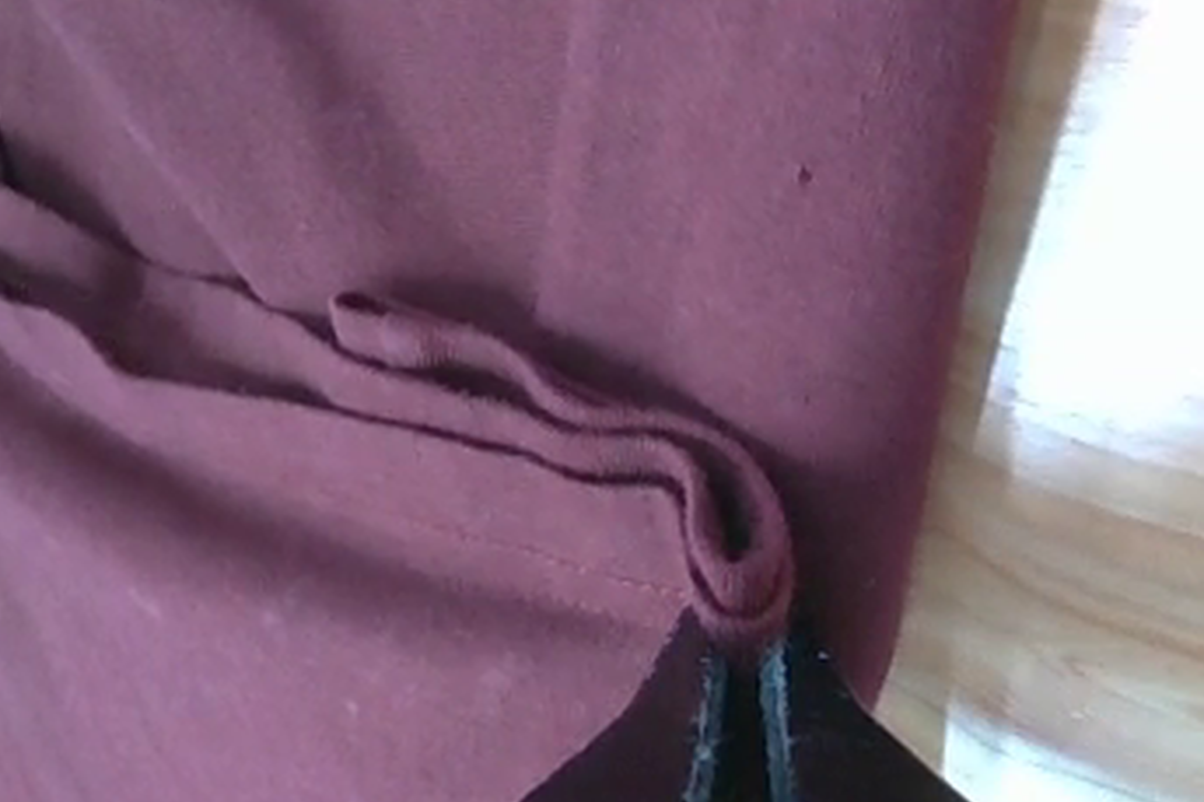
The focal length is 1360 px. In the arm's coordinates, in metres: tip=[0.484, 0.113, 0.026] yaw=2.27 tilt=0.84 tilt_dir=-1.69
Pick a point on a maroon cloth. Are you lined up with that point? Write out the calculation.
Maroon cloth: at (393, 194)
Spot straight below the gripper: (780, 629)
Error right in the image ≈ -0.057 m
Error up in the image ≈ 0.045 m
Image right, in the arm's axes = (cos(yaw), sin(yaw)) = (cos(2.27), sin(2.27)) = (-0.644, 0.765)
Image up, in the arm's axes = (-sin(yaw), cos(yaw)) = (-0.765, -0.644)
Move = error right × image right + error up × image up = -0.057 × (-0.644, 0.765) + 0.045 × (-0.765, -0.644) = (0.002, -0.073) m
Goal = tip + move = (0.484, 0.113) + (0.002, -0.073) = (0.486, 0.040) m
Distance to move = √(0.002² + (-0.073)²) = 0.073 m
Lined up (within 0.02 m)? 0.073 ≥ 0.02, so no
